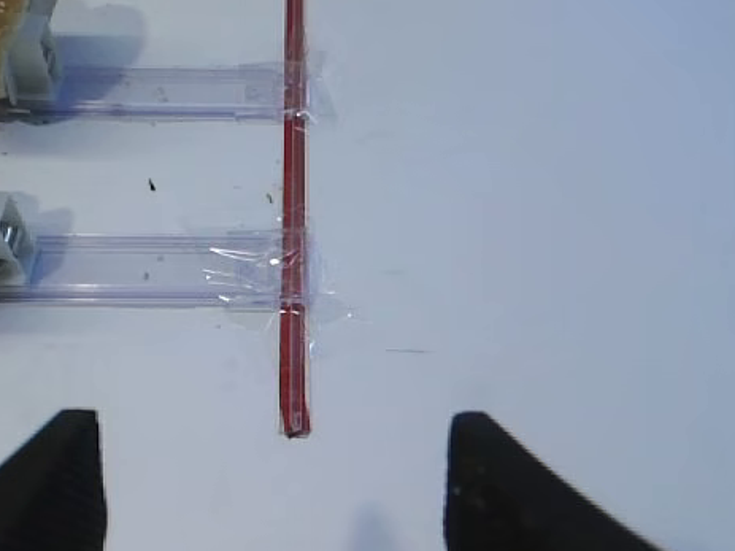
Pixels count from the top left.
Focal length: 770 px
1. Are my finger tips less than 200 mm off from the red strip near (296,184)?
Nope.
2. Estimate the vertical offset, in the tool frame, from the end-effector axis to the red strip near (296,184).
Down 32 mm.
